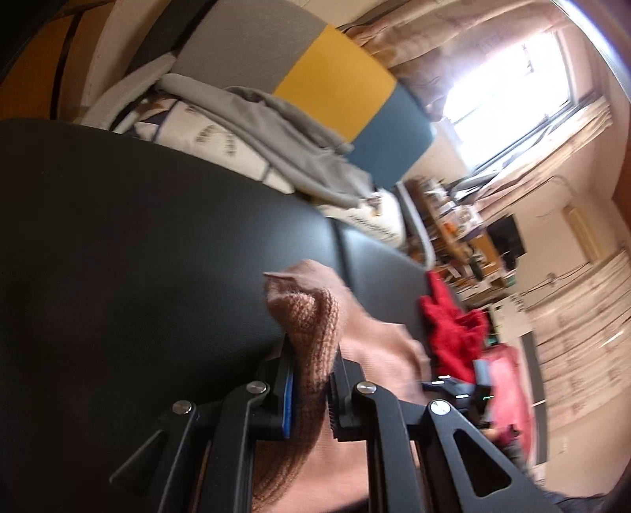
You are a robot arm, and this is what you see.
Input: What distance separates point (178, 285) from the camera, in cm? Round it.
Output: Its depth is about 24 cm.
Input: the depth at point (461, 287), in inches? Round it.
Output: I'd say 83 in.
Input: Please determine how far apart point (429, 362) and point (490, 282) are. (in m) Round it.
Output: That's roughly 2.36 m.
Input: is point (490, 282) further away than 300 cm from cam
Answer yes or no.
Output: no
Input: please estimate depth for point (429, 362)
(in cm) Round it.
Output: About 51 cm from the camera.
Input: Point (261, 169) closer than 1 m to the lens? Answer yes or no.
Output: yes
